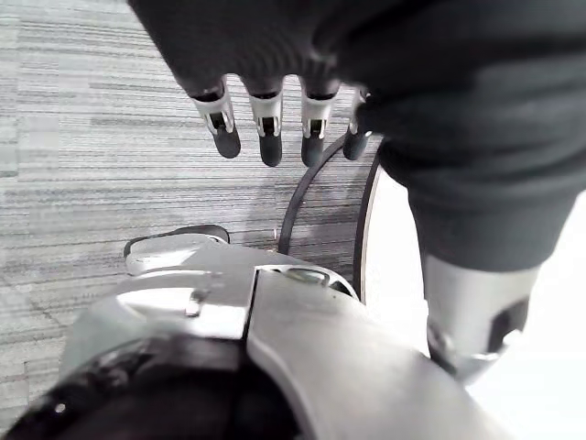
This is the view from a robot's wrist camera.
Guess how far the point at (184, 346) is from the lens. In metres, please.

0.079

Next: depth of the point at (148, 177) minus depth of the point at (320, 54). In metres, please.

0.497

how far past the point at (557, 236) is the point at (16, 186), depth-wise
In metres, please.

0.449

